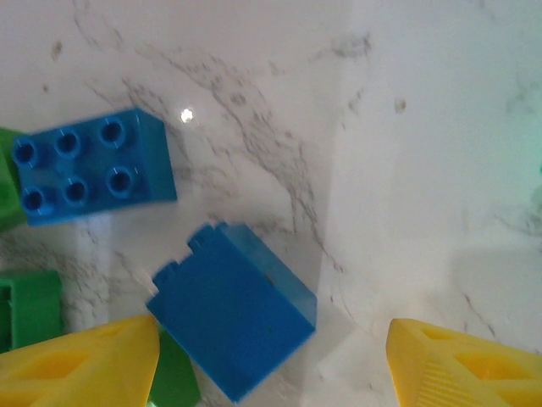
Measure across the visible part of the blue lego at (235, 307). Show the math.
True size ~ 3.8 cm
Endpoints: (188, 256), (284, 360)
Size in the image = sqrt((284 - 188)**2 + (360 - 256)**2) = 142 px
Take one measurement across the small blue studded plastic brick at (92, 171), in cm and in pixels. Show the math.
True size ~ 3.0 cm
Endpoints: (84, 122), (100, 210)
Size in the image = sqrt((100 - 84)**2 + (210 - 122)**2) = 89 px
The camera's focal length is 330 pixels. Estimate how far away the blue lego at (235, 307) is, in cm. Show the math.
Distance = focal length * true size / size in the image = 330 * 3.8 / 142 = 8.8 cm
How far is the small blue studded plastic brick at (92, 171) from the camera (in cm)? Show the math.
Distance = focal length * true size / size in the image = 330 * 3.0 / 89 = 11.1 cm
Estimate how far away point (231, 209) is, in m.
0.123
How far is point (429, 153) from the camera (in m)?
0.113
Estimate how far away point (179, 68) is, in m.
0.125
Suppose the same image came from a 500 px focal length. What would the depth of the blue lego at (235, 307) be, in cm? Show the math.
Distance = focal length * true size / size in the image = 500 * 3.8 / 142 = 13.4 cm
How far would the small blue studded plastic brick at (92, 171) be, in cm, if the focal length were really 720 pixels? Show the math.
Distance = focal length * true size / size in the image = 720 * 3.0 / 89 = 24.3 cm
